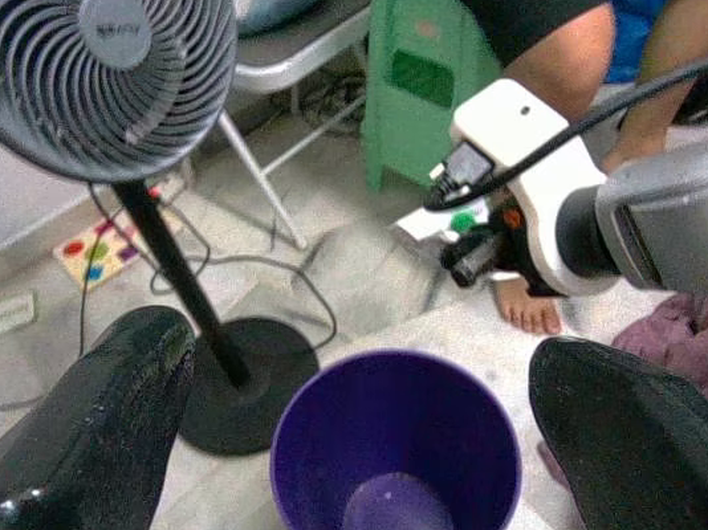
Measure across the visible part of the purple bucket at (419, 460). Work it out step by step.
Actual size ≈ 26.1 cm
Endpoints: (279, 507), (512, 430)
Size in the image = √((512 - 279)² + (507 - 430)²) = 245 px
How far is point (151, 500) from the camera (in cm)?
8.6
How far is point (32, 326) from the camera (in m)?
1.115
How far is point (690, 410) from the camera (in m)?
0.068
